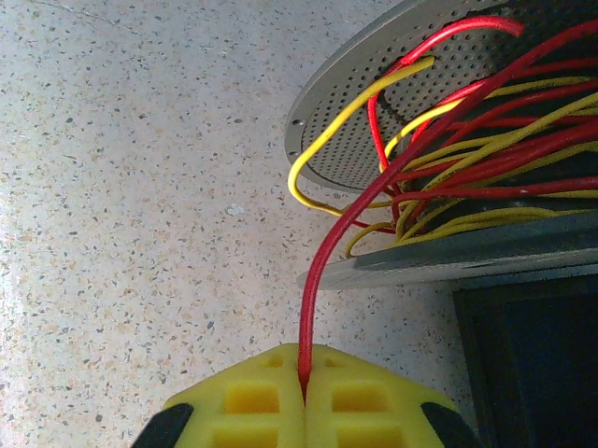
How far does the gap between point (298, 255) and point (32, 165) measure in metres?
0.171

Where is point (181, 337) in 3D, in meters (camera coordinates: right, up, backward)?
(-0.069, -0.064, -0.213)

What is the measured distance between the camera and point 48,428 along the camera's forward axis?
19.0 centimetres

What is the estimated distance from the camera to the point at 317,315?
0.233m

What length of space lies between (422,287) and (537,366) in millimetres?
98

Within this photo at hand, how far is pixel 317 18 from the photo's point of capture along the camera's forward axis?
28.5 cm

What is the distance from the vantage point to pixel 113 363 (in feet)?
0.666

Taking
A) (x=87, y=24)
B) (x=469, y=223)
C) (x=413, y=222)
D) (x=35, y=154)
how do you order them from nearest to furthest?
(x=469, y=223) → (x=413, y=222) → (x=35, y=154) → (x=87, y=24)

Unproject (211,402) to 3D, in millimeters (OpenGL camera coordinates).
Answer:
(-16, -31, -64)

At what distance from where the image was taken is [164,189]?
231 mm

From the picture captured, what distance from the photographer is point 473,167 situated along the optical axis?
0.118 meters

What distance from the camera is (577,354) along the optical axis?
26.0cm

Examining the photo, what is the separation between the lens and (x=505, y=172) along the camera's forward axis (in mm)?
113

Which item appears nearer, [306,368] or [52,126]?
[306,368]

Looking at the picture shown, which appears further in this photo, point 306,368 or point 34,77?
point 34,77

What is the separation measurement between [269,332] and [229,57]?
193 mm

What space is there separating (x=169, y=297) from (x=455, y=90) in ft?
0.601

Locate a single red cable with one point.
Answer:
(306,322)
